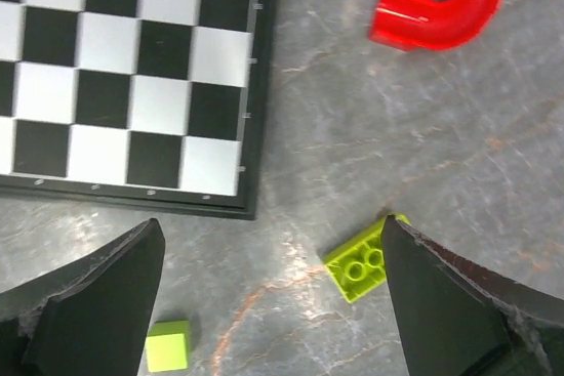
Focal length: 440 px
the chessboard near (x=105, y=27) left/right from fingers (cm)	left 11
the small green cube near (x=168, y=332) distance from lens (cm)	29
the chessboard approach depth from the jaw tips (cm)	17
end effector lateral offset to the small green cube near (x=168, y=332) (cm)	left 7
